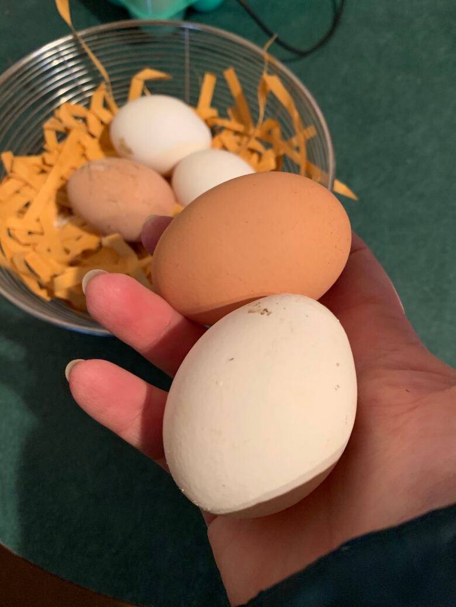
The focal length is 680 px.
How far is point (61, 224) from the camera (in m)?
0.31
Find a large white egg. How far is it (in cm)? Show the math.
Pixel: (261, 407)
Edges: (207, 510), (316, 301)
Apparent size = sqrt((316 - 207)**2 + (510 - 301)**2) = 236 px
True size ~ 6.1 cm
Distance = focal length * true size / apparent size = 680 * 6.1 / 236 = 17.6 cm
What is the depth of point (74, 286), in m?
0.27
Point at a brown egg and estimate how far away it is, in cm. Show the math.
Pixel: (252, 244)
Edges: (152, 277), (345, 213)
Apparent size = sqrt((345 - 152)**2 + (277 - 213)**2) = 203 px
True size ~ 5.9 cm
Distance = focal length * true size / apparent size = 680 * 5.9 / 203 = 19.8 cm
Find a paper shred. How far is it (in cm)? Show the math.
Pixel: (238, 97)
Edges: (228, 67), (248, 128)
Apparent size = sqrt((248 - 228)**2 + (128 - 67)**2) = 64 px
True size ~ 3.0 cm
Distance = focal length * true size / apparent size = 680 * 3.0 / 64 = 31.9 cm
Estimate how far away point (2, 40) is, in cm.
36.7
